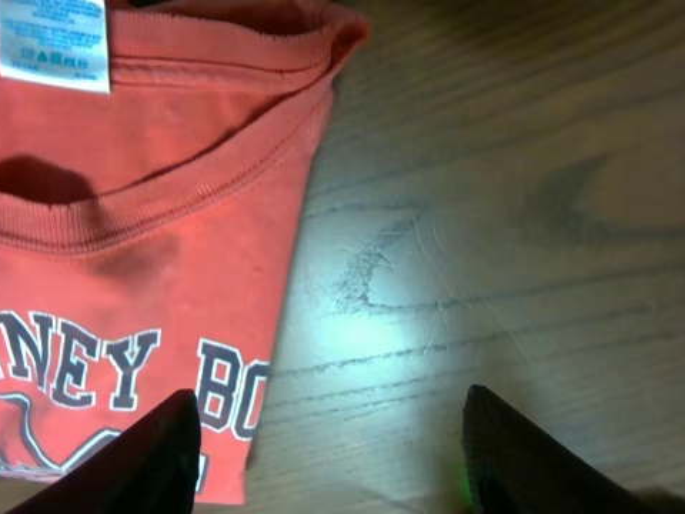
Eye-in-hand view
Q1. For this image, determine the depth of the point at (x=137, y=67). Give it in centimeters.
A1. 15.9 cm

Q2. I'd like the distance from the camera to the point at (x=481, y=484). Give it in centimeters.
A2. 8.6 cm

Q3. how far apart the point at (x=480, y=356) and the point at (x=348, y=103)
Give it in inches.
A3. 5.3 in

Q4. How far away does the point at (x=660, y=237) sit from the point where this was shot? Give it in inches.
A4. 7.9 in

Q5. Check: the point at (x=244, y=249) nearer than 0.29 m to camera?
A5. Yes

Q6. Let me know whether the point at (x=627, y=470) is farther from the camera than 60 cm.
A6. No

